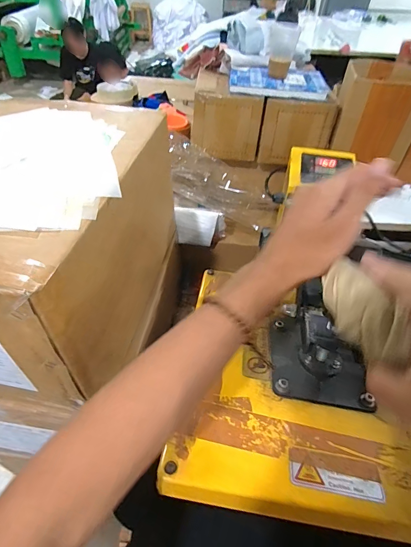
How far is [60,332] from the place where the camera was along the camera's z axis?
0.338 metres

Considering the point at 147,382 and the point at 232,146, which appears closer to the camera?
the point at 147,382

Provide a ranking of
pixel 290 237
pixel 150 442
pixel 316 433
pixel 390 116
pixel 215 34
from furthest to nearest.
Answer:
pixel 215 34, pixel 390 116, pixel 316 433, pixel 290 237, pixel 150 442

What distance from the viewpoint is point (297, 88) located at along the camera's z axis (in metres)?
0.702

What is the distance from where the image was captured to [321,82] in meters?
0.724

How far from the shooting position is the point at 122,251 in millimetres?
465

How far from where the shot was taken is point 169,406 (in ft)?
0.819

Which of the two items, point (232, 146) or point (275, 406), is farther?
point (232, 146)

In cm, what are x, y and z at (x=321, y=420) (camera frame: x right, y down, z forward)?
(14.2, 18.1, 41.9)

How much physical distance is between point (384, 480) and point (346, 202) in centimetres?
30.1

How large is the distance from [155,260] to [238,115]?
0.380m

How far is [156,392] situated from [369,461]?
11.15 inches

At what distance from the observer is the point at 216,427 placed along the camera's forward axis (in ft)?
1.296

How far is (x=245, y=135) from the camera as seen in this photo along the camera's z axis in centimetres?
76.6

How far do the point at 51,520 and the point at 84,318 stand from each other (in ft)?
0.646

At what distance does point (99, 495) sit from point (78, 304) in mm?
184

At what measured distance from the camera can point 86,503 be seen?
0.747 ft

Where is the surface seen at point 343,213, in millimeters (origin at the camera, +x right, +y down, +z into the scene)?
(112, -49, 274)

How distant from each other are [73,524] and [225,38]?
0.953m

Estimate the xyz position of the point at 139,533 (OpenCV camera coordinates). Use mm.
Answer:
(-106, 414, 543)

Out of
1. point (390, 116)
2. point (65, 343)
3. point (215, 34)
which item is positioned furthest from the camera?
point (215, 34)

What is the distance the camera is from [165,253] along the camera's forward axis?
0.681 meters

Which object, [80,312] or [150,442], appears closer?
[150,442]
